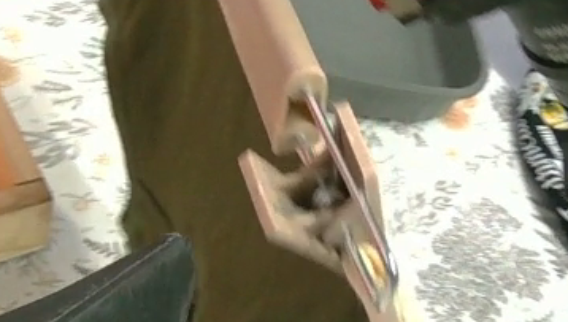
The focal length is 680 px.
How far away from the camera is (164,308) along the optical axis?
0.138m

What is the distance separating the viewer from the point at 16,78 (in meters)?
0.523

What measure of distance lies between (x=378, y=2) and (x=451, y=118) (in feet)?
1.624

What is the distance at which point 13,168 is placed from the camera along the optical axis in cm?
41.5

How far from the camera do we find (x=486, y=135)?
662mm

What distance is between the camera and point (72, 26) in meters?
0.573

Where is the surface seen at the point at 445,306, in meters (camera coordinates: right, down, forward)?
(0.125, 0.113, 0.516)

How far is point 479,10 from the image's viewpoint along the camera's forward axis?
173mm

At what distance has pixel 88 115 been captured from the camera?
1.716 ft

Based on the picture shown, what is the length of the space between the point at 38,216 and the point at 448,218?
0.321 m

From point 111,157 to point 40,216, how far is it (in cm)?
9.6

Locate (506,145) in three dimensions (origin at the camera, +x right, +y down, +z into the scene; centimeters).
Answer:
(22.5, -1.6, 66.2)

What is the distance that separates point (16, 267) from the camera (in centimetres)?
43.7

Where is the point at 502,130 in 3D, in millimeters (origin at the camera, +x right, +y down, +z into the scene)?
(224, -31, 674)

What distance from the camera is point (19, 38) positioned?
0.548 m
